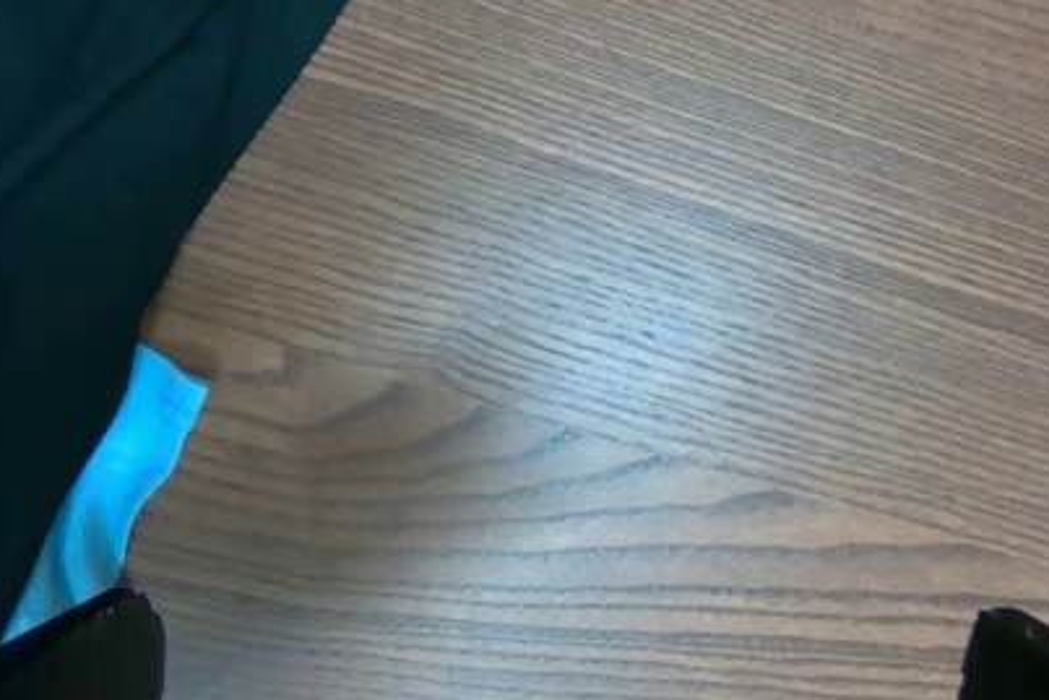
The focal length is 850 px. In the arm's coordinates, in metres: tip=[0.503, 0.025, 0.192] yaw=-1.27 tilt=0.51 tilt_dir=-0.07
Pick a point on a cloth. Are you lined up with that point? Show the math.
Cloth: pixel (29, 35)
Where the gripper would land: (448, 446)
Error right in the image ≈ -0.126 m
Error up in the image ≈ 0.124 m
Image right, in the arm's axes = (cos(yaw), sin(yaw)) = (cos(-1.27), sin(-1.27)) = (0.296, -0.955)
Image up, in the arm's axes = (-sin(yaw), cos(yaw)) = (0.955, 0.296)
Move = error right * image right + error up * image up = -0.126 * (0.296, -0.955) + 0.124 * (0.955, 0.296) = (0.081, 0.157) m
Target = tip + move = (0.503, 0.025) + (0.081, 0.157) = (0.584, 0.182) m
Length of the move = sqrt(0.081^2 + 0.157^2) = 0.177 m
Lined up (within 0.02 m)? 0.177 >= 0.02, so no
